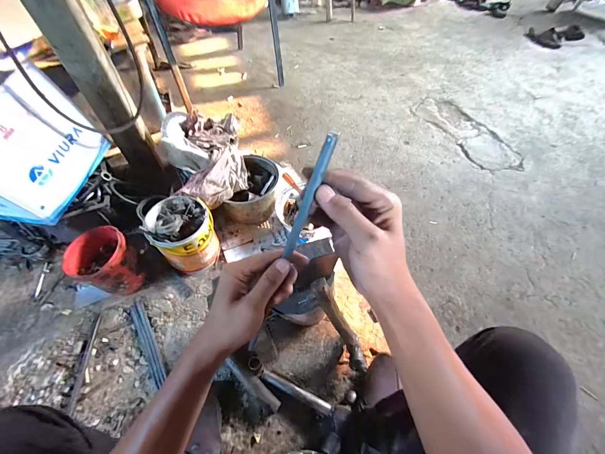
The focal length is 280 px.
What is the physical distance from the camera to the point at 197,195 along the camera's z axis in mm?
867

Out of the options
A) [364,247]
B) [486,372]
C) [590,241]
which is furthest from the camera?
[590,241]

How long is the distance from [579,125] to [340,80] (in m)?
1.303

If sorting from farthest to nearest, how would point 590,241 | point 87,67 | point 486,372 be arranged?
point 590,241, point 87,67, point 486,372

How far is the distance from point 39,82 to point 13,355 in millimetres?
742

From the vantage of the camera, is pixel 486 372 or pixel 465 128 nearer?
pixel 486 372

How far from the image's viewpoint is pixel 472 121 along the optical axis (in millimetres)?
1454

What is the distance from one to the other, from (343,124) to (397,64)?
78.5 cm

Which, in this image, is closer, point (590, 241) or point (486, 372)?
point (486, 372)

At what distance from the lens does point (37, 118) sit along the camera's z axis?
719 mm

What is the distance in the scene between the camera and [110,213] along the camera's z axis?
908 mm

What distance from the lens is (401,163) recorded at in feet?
4.112

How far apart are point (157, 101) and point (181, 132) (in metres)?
0.313

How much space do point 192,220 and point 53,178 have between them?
393 millimetres

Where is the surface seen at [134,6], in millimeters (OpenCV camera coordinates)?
(-638, -834, 1050)

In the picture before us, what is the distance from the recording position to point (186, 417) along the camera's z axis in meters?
0.271

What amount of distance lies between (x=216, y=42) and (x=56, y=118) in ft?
4.657

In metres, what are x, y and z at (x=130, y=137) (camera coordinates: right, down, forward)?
(-0.588, -0.304, 0.947)

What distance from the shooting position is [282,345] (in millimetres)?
795

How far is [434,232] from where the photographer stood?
1021 mm

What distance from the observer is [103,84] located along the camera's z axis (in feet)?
2.661

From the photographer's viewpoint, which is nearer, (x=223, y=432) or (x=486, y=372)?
(x=486, y=372)

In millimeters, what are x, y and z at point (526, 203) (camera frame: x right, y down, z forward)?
(902, -95, 1116)
